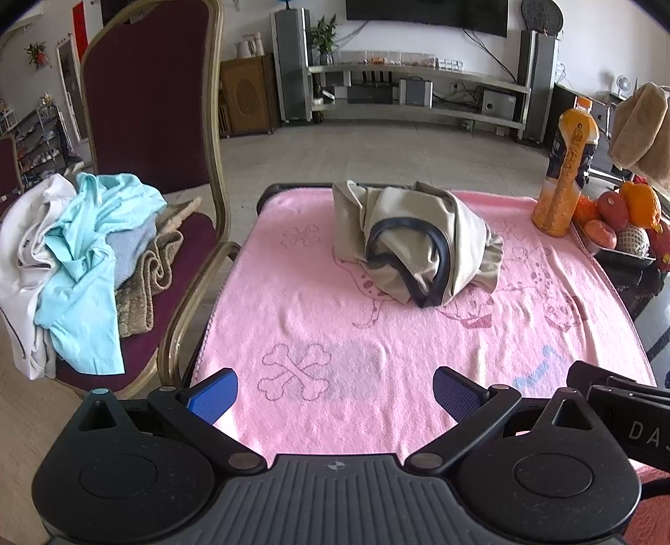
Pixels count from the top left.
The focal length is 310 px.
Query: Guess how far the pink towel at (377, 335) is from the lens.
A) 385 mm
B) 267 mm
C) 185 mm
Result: A) 385 mm
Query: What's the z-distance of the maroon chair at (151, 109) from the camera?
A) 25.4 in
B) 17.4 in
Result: B) 17.4 in
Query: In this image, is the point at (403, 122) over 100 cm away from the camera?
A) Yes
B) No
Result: A) Yes
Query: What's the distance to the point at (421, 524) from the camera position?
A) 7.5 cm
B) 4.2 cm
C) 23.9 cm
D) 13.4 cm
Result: B) 4.2 cm
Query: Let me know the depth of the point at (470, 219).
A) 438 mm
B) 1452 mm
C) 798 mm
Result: A) 438 mm
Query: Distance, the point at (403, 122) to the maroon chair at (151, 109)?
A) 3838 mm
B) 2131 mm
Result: B) 2131 mm
